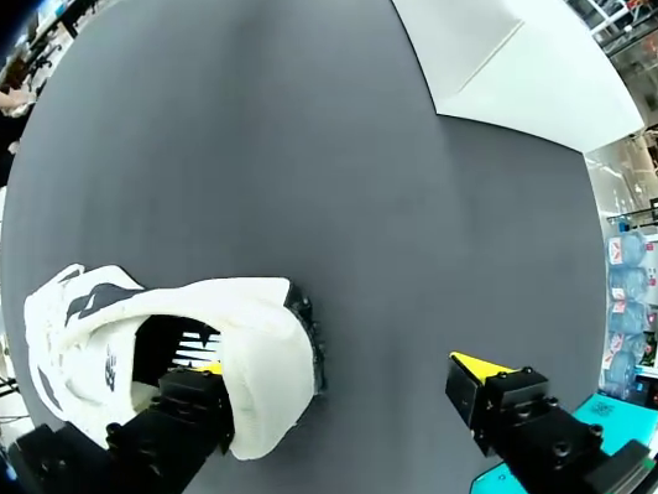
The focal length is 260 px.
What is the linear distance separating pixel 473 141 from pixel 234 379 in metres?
0.270

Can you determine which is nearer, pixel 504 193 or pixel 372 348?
pixel 372 348

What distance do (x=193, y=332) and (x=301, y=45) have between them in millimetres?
278

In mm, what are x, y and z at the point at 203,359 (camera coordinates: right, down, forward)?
(-80, 67, 137)

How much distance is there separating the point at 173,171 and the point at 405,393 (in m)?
0.266

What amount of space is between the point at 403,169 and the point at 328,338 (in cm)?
14.8

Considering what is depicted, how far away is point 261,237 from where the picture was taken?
18.7 centimetres

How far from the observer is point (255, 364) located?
0.251 feet

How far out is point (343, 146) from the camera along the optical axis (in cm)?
20.1

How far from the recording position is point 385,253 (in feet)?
0.636

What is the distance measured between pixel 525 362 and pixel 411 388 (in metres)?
0.139

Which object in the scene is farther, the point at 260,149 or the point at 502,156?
the point at 502,156

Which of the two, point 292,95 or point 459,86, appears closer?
point 459,86

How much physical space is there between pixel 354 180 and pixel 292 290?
9.6 centimetres

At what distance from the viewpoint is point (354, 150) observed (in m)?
0.202

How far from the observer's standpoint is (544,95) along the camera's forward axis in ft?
0.480

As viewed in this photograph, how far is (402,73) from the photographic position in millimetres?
219

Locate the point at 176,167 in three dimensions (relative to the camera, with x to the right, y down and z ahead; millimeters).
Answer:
(-131, -68, 186)

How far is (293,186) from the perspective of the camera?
19.3 centimetres

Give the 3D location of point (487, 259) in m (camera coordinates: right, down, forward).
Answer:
(0.142, 0.010, 0.203)

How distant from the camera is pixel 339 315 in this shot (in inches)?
7.28
